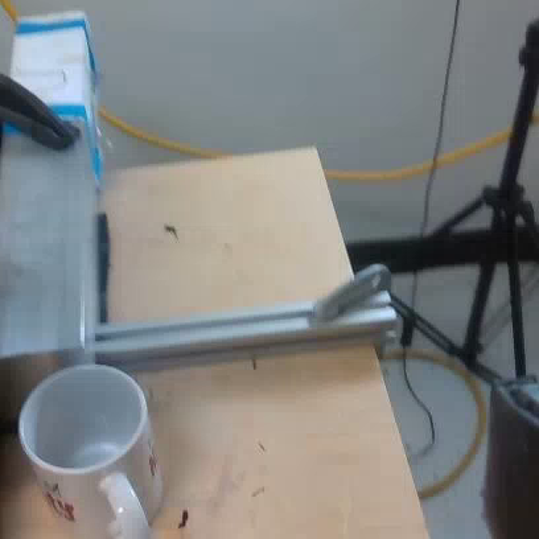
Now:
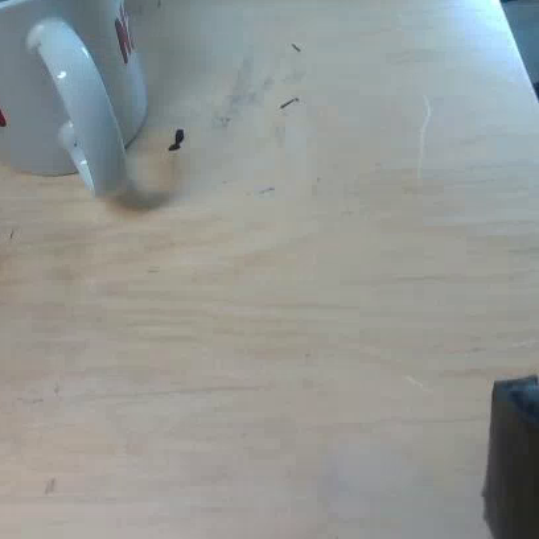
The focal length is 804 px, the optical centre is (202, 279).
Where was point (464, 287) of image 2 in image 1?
out of view
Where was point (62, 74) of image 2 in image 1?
[120, 509]
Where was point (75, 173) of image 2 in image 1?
out of view
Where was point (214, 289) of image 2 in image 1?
out of view
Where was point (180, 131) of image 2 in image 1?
[185, 512]
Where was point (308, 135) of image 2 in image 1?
[271, 519]
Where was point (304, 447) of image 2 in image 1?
out of view
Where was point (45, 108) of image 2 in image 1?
[102, 515]
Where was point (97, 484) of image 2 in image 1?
out of view
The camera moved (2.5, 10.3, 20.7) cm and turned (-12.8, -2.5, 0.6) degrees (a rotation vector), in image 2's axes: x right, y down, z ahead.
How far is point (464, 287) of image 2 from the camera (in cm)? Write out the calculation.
In image 1: out of view, so can't triangulate
Depth ~ 31.4 cm
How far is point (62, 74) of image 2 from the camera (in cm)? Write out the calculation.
In image 1: (120, 509)
Lens distortion: small
Corrected for the turn = (120, 509) rotated by (12.8, 2.5, -0.6) degrees = (159, 324)
Disparity in y = 324 - 74 = 250 px
Pixels from centre = 324 - 279 = 45 px
Depth = (focal length * move down - pixels from centre * move ahead) / disparity = (804 * 10.3 - 45 * 20.7) / 250 = (8281.2 - 931.5) / 250 = 7349.7 / 250 = 29.4 cm
